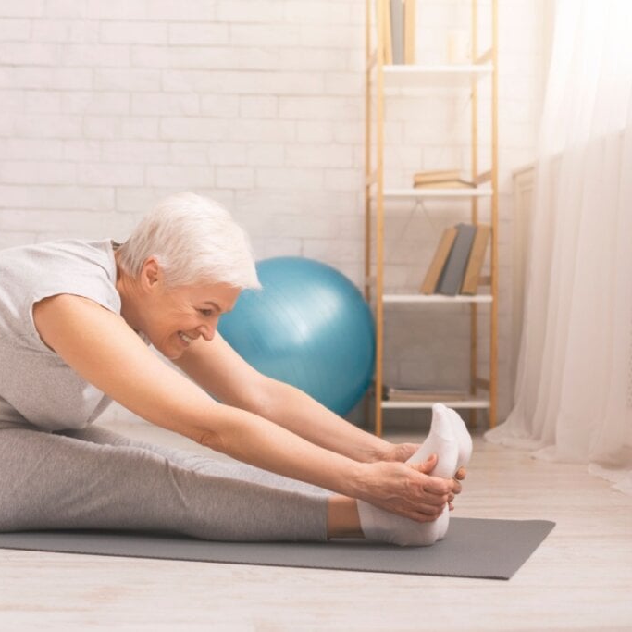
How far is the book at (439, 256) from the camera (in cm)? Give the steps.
Endpoints: (451, 226), (426, 295)
Physical size ≈ 24.4 cm
Size in pixels = √((451 − 426)² + (295 − 226)²) = 73 px
Focal length ≈ 1180 px
Depth = focal length × physical size / size in pixels = 1180 × 24.4 / 73 = 394.4 cm
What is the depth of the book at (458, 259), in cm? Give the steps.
Endpoints: (469, 224), (446, 295)
Physical size ≈ 24.5 cm
Size in pixels = √((469 − 446)² + (295 − 224)²) = 75 px
Depth = focal length × physical size / size in pixels = 1180 × 24.5 / 75 = 385.5 cm
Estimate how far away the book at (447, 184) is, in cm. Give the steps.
Endpoints: (413, 183), (473, 184)
Physical size ≈ 19.8 cm
Size in pixels = √((473 − 413)² + (184 − 183)²) = 60 px
Depth = focal length × physical size / size in pixels = 1180 × 19.8 / 60 = 389.4 cm
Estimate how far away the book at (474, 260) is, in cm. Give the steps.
Endpoints: (486, 225), (470, 295)
Physical size ≈ 23.5 cm
Size in pixels = √((486 − 470)² + (295 − 225)²) = 72 px
Depth = focal length × physical size / size in pixels = 1180 × 23.5 / 72 = 385.1 cm
